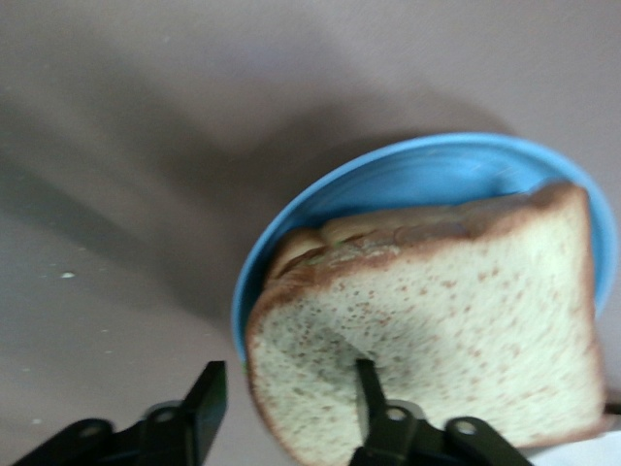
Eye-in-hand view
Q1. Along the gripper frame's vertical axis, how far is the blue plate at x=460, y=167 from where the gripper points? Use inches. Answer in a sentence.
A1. In the end effector's frame, the vertical correction needed to align with the blue plate at x=460, y=167 is 3.7 inches up.

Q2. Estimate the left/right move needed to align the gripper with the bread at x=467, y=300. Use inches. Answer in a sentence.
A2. Seen from the wrist camera, the bread at x=467, y=300 is offset from the fingertips by 2.7 inches right.

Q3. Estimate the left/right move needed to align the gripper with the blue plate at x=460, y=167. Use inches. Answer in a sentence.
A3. Seen from the wrist camera, the blue plate at x=460, y=167 is offset from the fingertips by 3.1 inches right.

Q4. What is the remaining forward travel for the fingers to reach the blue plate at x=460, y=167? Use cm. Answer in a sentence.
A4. Along the gripper's pointing direction, the blue plate at x=460, y=167 lies ahead of the fingertips by 2.0 centimeters.

